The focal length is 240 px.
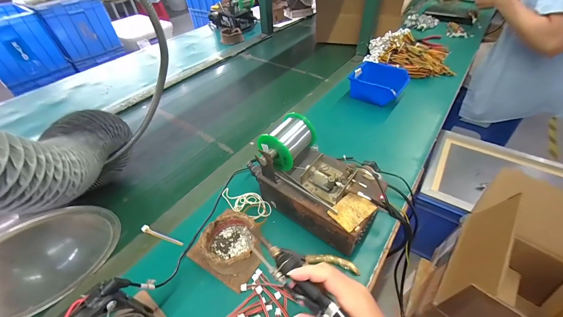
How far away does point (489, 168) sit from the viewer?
40.49 inches

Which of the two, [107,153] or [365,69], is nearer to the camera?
[107,153]

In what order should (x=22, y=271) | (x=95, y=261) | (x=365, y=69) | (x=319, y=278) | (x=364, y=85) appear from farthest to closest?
(x=365, y=69)
(x=364, y=85)
(x=95, y=261)
(x=22, y=271)
(x=319, y=278)

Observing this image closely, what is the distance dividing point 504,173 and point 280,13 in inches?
43.33

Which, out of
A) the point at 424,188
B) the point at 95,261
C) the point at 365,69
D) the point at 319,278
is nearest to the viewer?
the point at 319,278

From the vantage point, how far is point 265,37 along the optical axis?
1039 mm

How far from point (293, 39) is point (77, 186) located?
3.319 ft

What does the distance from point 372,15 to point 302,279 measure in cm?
81.1

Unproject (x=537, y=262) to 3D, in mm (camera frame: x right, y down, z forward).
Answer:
(698, 282, 648)

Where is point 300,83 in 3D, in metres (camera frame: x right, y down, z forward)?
(0.061, -0.242, 0.768)

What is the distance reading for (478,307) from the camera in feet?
1.641

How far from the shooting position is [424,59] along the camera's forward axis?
702 millimetres

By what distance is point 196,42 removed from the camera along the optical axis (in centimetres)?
112.9

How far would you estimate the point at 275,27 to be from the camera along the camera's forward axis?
1124 millimetres

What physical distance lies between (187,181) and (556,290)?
1013mm

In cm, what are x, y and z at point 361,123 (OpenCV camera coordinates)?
(23.7, -10.4, 70.4)

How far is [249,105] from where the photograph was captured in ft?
2.357

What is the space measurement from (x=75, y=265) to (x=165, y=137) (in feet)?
1.082

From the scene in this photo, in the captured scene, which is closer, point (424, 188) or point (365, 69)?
point (365, 69)

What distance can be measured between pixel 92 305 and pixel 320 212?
26.8cm

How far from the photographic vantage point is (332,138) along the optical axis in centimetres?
73.8

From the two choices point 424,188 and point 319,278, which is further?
point 424,188

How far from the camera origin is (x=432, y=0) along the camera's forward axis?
133.1cm
